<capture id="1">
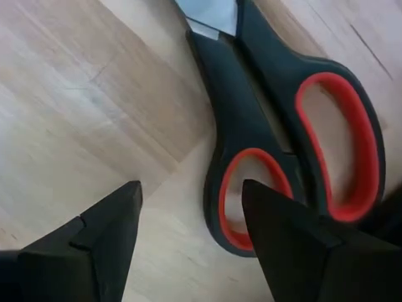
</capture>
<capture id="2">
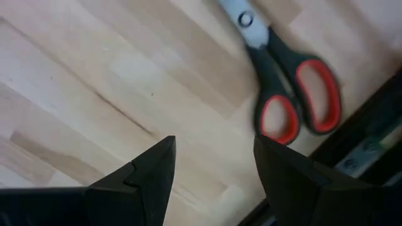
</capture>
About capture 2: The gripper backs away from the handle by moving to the left.
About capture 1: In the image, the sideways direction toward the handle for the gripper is right.
